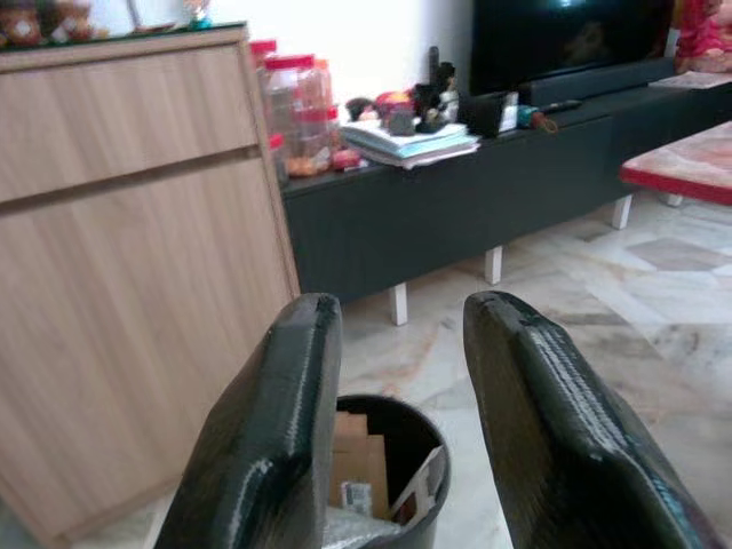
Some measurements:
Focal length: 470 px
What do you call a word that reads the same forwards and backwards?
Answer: A palindrome
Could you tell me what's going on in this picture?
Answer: Two dark gripper fingers reach over a black bin holding cardboard and other scraps, in a room with a pale wood cabinet, a long dark TV console and a marble-like floor.
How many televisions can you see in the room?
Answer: Just one
How far does the rubbish bin at (389, 482) lie from the point of view of this shot, in meters? Round it. Answer in a sentence.
Answer: The distance from the camera to the rubbish bin at (389, 482) comes out to 0.83 meters.
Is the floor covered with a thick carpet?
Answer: No, it's bare and shiny
